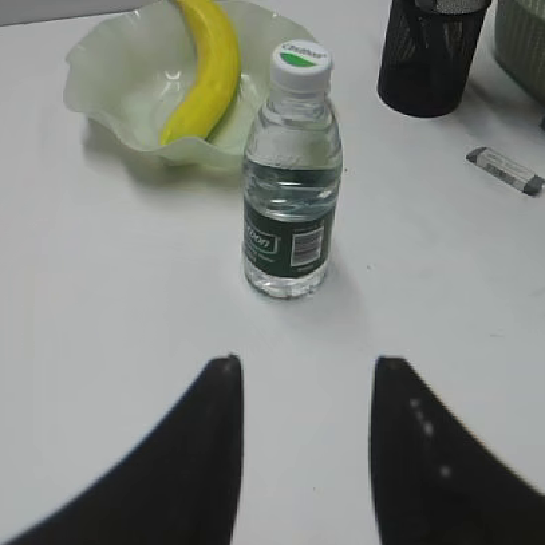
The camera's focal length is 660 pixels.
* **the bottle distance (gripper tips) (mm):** 250
